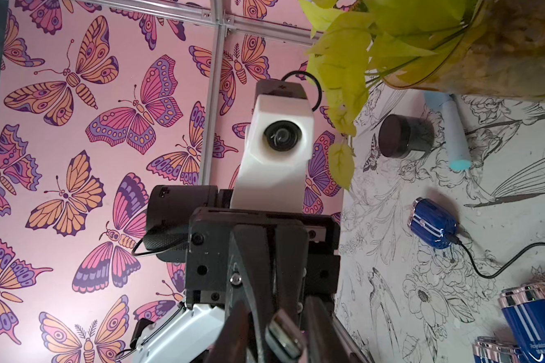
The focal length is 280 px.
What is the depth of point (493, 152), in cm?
34.9
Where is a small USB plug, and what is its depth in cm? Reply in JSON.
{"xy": [284, 337], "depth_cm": 10.1}
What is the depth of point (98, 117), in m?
0.758
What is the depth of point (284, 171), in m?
0.170
